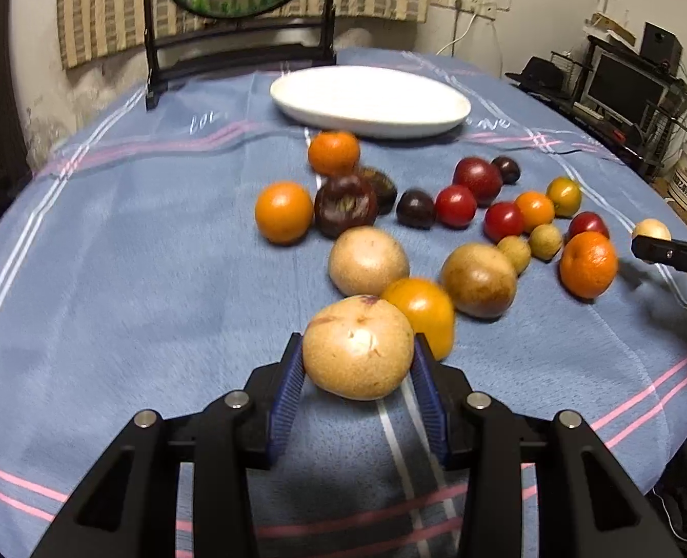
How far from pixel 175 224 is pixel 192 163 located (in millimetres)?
91

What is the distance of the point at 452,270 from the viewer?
165 millimetres

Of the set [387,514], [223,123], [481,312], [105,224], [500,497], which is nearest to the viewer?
[500,497]

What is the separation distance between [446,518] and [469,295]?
0.110 metres

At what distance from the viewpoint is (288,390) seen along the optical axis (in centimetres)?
9.0

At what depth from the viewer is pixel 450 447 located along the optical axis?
6.4 centimetres

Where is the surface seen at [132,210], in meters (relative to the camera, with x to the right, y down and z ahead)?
(-0.178, -0.054, 0.217)

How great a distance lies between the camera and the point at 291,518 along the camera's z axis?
9.6 cm

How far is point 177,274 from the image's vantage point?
178 millimetres

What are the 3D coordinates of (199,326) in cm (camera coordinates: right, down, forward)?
(-7.8, 2.6, 15.6)

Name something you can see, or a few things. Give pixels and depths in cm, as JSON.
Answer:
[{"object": "worktop", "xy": [126, 268], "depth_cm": 17.7}, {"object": "white plate", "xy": [370, 100], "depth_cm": 38.4}, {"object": "pear", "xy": [358, 347], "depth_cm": 10.1}]

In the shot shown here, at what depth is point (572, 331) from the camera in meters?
0.158

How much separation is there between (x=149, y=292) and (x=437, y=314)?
0.163 metres

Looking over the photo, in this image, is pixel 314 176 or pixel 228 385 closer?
pixel 228 385

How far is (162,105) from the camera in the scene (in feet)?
1.293

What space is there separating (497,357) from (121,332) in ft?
0.684

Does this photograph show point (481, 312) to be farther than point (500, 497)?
Yes

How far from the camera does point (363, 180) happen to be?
0.639ft
